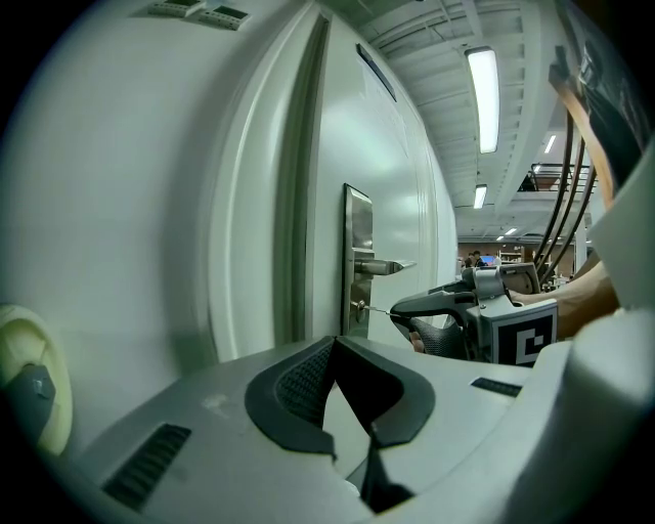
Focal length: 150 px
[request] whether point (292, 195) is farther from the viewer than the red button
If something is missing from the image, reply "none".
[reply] none
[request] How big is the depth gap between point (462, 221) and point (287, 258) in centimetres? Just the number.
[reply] 263.9
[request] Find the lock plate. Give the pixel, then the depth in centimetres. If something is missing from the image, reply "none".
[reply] (358, 257), 23.0 cm
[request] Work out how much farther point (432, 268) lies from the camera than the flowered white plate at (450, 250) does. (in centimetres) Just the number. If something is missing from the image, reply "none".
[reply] none
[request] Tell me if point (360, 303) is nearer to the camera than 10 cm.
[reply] no
